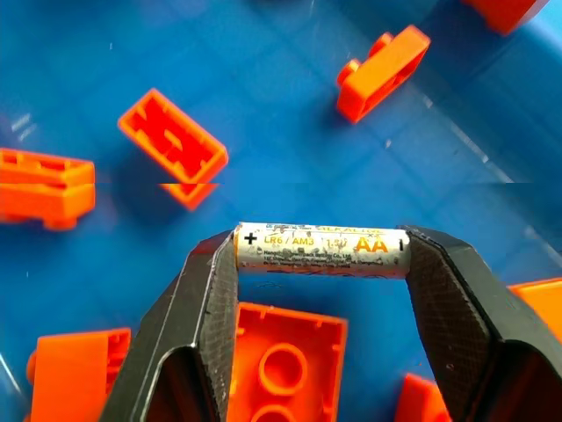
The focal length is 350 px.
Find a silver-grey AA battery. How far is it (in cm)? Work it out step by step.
Pixel: (321, 251)
Edges: (236, 246), (409, 253)
Apparent span = √((409 − 236)² + (253 − 246)²) = 173 px
Physical span ≈ 4.7 cm
Distance = focal length × physical span ÷ apparent span = 350 × 4.7 ÷ 173 = 9.5 cm
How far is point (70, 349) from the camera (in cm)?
9.5
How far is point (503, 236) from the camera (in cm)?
12.0
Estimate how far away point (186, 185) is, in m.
0.121
